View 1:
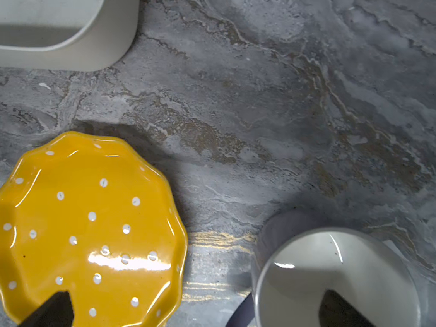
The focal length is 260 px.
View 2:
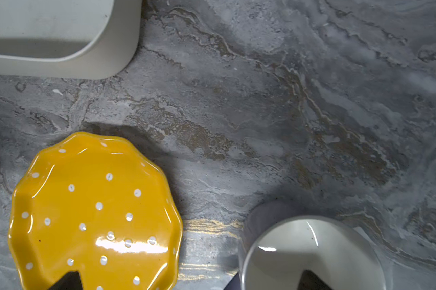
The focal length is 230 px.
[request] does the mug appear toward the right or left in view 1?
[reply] Right.
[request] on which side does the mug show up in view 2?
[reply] Right.
